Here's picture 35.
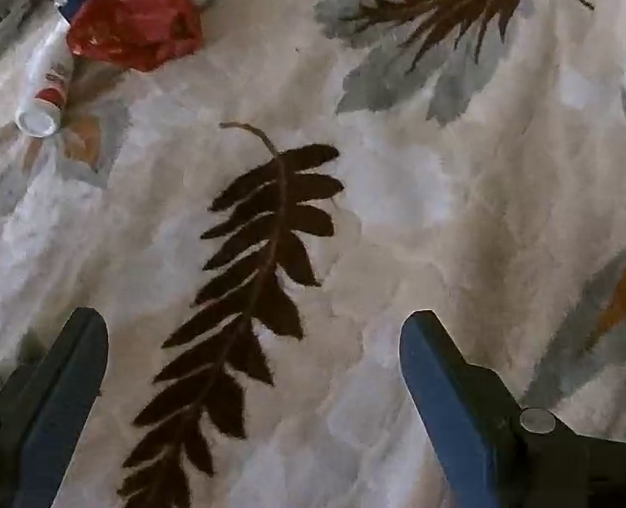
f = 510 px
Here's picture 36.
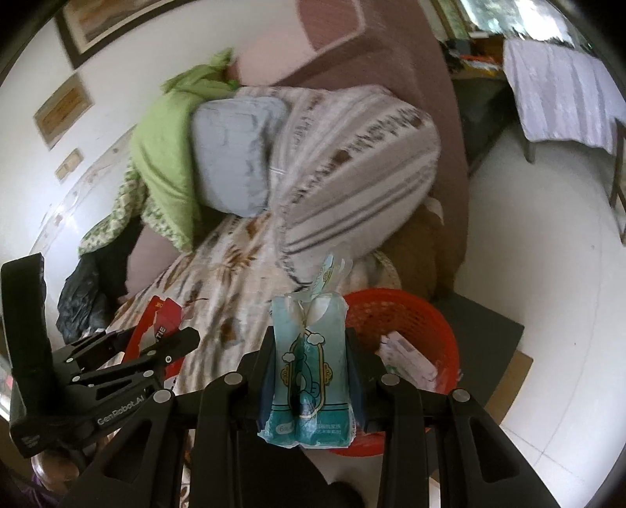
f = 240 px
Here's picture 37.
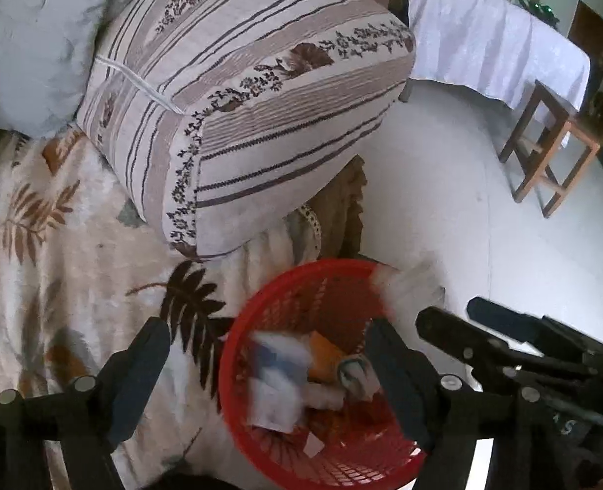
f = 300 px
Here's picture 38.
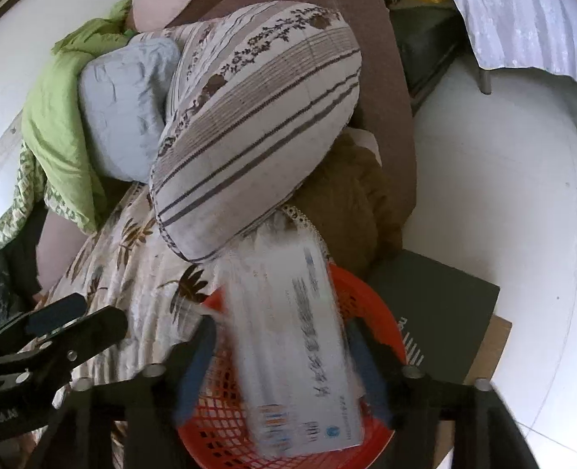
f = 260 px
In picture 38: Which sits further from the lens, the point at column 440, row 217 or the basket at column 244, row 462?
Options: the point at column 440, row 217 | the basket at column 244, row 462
the point at column 440, row 217
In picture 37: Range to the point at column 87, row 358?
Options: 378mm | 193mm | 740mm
193mm
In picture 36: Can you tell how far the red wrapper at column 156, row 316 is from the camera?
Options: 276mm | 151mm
151mm
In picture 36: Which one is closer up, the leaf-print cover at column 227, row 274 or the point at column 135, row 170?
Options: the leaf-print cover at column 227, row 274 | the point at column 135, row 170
the leaf-print cover at column 227, row 274
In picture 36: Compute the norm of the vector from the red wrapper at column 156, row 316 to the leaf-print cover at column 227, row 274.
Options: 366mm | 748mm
366mm
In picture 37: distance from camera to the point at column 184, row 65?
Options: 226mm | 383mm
226mm
